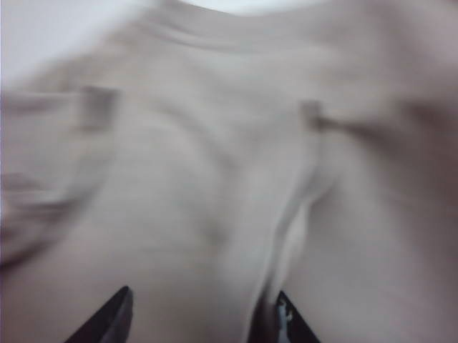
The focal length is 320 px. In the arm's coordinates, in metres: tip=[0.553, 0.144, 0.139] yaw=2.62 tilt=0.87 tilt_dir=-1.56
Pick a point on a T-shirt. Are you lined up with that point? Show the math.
T-shirt: at (229, 179)
Spot straight below the gripper: (306, 267)
Error right in the picture ≈ -0.047 m
Error up in the picture ≈ 0.049 m
Picture right, in the arm's axes = (cos(yaw), sin(yaw)) = (cos(2.62), sin(2.62)) = (-0.867, 0.498)
Picture up, in the arm's axes = (-sin(yaw), cos(yaw)) = (-0.498, -0.867)
Move = error right × picture right + error up × picture up = -0.047 × (-0.867, 0.498) + 0.049 × (-0.498, -0.867) = (0.016, -0.066) m
New position = tip + move = (0.553, 0.144) + (0.016, -0.066) = (0.569, 0.078) m
Distance to move = √(0.016² + (-0.066)²) = 0.068 m
Lined up (within 0.02 m)? 0.068 ≥ 0.02, so no
